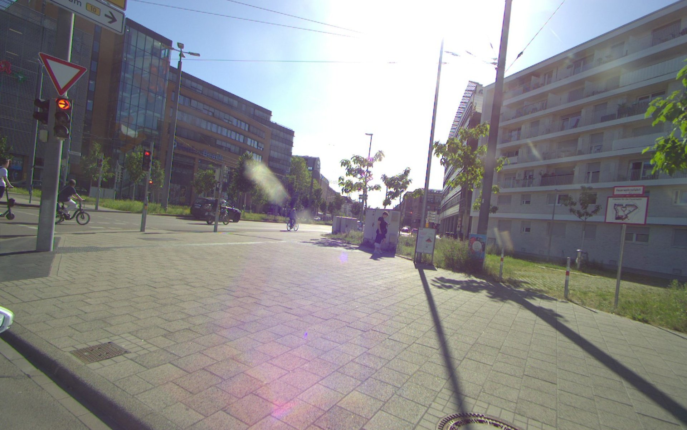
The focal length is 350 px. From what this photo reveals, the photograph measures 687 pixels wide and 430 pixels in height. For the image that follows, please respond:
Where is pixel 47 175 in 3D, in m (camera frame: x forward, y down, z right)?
(52.18, -7.05, -44.00)

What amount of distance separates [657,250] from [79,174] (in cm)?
7652

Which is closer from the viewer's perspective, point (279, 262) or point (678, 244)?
point (279, 262)

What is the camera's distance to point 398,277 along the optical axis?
9.00m

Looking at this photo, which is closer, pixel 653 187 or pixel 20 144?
pixel 653 187

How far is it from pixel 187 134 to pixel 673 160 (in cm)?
7902

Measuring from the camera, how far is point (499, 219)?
45.4 meters

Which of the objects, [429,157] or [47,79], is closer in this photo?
[47,79]

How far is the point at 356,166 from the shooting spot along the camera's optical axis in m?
24.4

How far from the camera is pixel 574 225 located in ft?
117

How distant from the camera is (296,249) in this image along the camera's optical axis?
13379 mm

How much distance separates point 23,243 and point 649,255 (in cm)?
3916

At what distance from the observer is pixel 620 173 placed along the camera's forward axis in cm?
3185

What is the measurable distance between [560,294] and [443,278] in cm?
281

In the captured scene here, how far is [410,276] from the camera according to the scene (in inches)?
371

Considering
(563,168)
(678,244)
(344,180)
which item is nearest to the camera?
(344,180)

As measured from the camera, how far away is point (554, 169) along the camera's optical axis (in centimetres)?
3859

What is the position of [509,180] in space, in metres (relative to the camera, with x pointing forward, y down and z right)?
(44.97, -5.44, 20.96)

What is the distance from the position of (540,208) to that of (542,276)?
1176 inches

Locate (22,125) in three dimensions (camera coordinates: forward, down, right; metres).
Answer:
(47.83, -12.96, -43.68)

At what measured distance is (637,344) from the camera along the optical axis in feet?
17.0

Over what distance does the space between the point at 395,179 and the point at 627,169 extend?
2075cm

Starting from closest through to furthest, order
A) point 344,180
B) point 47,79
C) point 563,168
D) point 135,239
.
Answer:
point 47,79 < point 135,239 < point 344,180 < point 563,168
